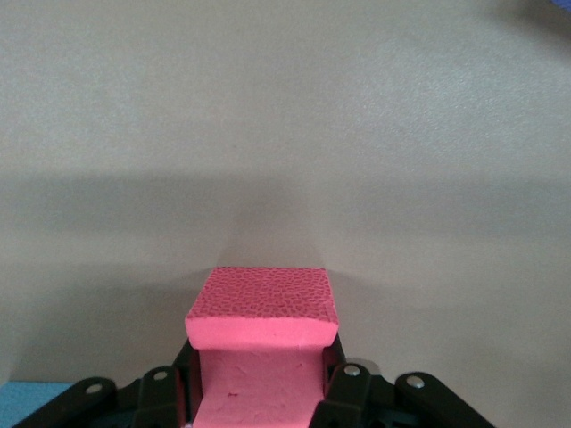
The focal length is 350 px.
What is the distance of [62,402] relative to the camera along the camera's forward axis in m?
0.099

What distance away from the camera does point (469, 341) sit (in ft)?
0.640

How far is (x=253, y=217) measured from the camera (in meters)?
0.179

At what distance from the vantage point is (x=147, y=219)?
0.584 feet

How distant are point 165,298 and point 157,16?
0.142 metres

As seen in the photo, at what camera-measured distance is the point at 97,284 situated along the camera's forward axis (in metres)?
0.187

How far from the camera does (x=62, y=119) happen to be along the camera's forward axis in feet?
0.564

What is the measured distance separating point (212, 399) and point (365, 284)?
0.097 meters

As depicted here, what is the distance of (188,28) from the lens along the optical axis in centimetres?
16.4

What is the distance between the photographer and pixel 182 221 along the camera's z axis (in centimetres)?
17.8

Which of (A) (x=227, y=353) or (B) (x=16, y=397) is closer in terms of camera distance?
(A) (x=227, y=353)

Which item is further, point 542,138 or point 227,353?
point 542,138

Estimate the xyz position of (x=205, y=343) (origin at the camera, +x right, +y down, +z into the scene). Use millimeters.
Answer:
(-31, 48, 129)

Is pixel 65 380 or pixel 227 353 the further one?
pixel 65 380

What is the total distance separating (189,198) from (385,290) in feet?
0.380

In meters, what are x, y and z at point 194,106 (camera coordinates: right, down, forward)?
(-0.046, -0.054, 0.170)

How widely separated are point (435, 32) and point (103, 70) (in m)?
0.163

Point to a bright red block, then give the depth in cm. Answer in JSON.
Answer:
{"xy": [262, 308], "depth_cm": 13.5}
